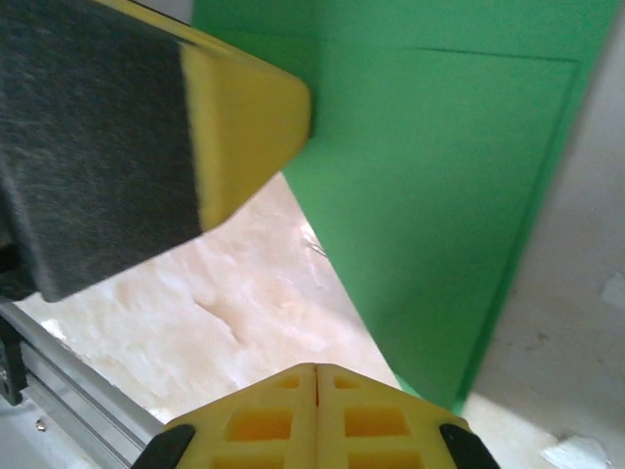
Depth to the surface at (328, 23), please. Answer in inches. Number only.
3.5
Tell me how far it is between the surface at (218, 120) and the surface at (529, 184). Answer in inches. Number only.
2.4
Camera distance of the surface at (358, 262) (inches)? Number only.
4.1
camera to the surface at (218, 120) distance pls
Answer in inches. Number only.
2.6
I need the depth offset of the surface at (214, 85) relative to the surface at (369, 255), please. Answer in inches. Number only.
-1.5
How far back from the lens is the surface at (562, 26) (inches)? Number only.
2.7
